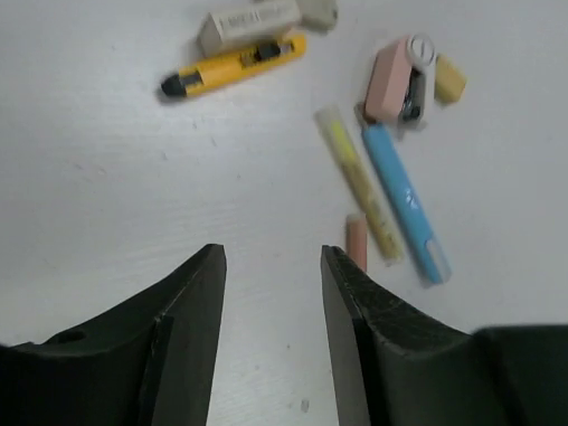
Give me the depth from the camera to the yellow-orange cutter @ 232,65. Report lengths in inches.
10.2 inches or so.
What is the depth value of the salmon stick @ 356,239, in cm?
The camera is 29.0 centimeters from the salmon stick @ 356,239.
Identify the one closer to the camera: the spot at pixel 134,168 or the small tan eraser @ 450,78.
The spot at pixel 134,168 is in front.
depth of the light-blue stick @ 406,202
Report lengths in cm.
About 30.7 centimeters from the camera.
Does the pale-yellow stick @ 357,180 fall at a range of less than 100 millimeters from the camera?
no
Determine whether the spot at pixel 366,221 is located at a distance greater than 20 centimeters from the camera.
yes
